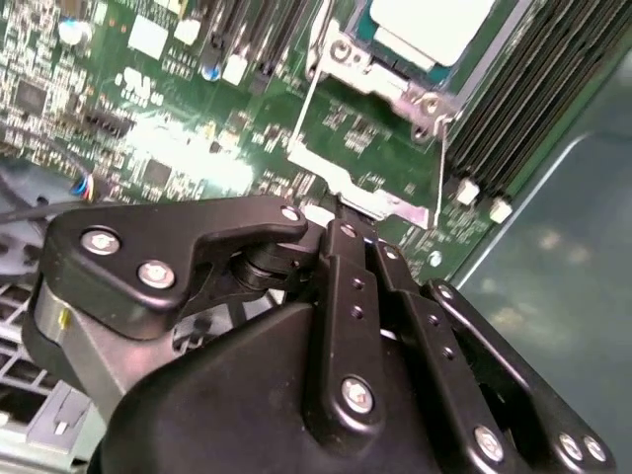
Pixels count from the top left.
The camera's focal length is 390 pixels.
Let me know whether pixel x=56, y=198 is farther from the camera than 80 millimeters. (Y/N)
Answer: Y
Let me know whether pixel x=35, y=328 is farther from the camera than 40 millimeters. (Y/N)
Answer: Y
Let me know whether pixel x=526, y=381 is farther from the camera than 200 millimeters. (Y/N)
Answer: N
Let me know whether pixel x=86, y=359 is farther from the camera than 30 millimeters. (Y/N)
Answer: Y
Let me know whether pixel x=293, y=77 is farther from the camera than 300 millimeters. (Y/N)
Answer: N
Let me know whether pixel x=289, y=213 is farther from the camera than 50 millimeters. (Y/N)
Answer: Y
